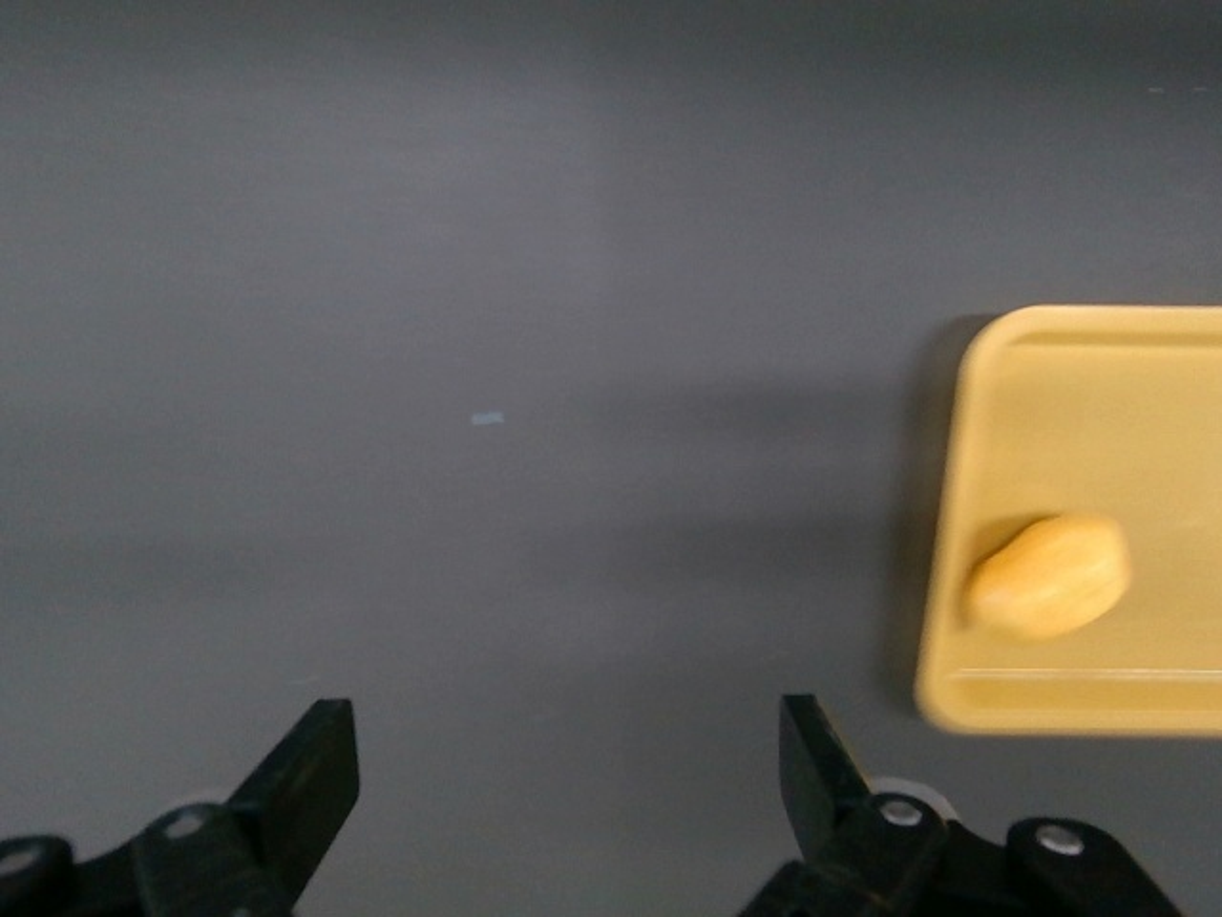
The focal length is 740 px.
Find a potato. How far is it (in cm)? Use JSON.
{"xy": [1049, 575], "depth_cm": 41.9}
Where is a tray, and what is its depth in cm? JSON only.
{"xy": [1089, 402], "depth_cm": 42.7}
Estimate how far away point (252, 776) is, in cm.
12.0
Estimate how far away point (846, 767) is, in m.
0.121
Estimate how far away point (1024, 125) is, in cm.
39.1
